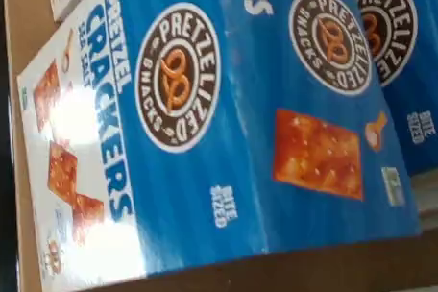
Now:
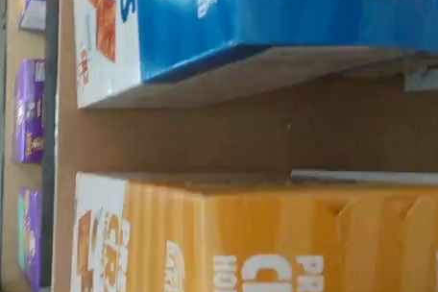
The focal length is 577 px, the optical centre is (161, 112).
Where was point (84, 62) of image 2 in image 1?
[53, 253]
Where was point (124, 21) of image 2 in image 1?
[117, 221]
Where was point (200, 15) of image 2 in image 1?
[218, 226]
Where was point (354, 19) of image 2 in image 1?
[341, 223]
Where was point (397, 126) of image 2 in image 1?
[314, 269]
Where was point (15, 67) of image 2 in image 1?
out of view
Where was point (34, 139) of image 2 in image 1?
out of view
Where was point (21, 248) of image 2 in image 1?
out of view
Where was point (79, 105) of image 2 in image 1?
out of view
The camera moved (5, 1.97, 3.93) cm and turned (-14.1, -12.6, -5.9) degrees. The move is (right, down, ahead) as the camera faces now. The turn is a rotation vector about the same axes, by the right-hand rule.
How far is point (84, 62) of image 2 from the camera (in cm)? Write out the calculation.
In image 1: (53, 253)
Lens distortion: small
Corrected for the turn = (53, 253) rotated by (14.1, 12.6, 5.9) degrees = (177, 102)
Disparity in x = 177 - 84 = 93 px
Pixels from centre = 177 - 161 = 16 px
Depth = (focal length * move right - pixels from centre * move ahead) / disparity = (577 * 5 - 16 * 3.93) / 93 = (2885 - 62.88) / 93 = 2822.12 / 93 = 30.3 cm
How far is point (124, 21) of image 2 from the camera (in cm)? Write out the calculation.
In image 1: (117, 221)
Lens distortion: small
Corrected for the turn = (117, 221) rotated by (14.1, 12.6, 5.9) degrees = (241, 79)
Disparity in x = 241 - 124 = 117 px
Pixels from centre = 241 - 161 = 80 px
Depth = (focal length * move right - pixels from centre * move ahead) / disparity = (577 * 5 - 80 * 3.93) / 117 = (2885 - 314.4) / 117 = 2570.6 / 117 = 22.0 cm
